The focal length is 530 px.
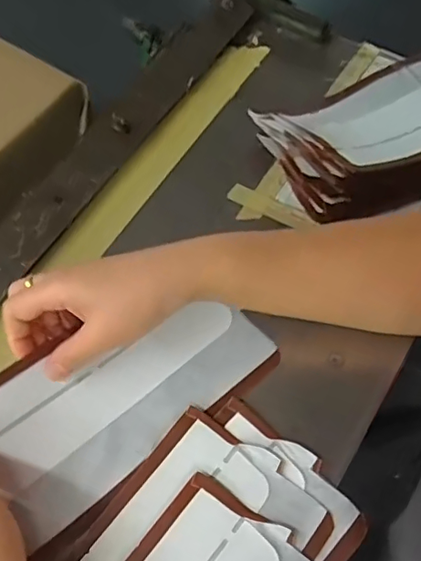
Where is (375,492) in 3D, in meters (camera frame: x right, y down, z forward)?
(0.151, 0.195, 0.450)

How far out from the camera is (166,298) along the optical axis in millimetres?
342

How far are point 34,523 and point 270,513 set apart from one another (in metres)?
0.15

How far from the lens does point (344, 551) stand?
0.31 m

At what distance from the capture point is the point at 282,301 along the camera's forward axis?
0.36 meters

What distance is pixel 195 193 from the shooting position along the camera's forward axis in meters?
0.47

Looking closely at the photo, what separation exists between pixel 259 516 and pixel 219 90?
389 millimetres

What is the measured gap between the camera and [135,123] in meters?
0.50

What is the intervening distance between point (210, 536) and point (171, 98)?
38.6 centimetres

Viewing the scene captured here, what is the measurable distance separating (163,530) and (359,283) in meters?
0.20

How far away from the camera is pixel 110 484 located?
1.103 feet

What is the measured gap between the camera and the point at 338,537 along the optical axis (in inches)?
12.24

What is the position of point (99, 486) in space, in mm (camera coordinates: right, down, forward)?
(-73, 138, 335)

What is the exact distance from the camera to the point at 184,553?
309 mm

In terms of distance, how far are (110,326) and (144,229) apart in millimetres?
141

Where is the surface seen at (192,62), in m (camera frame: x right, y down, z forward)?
(-0.015, -0.191, 0.559)

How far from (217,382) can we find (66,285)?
0.403 ft

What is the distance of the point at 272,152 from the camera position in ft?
1.55
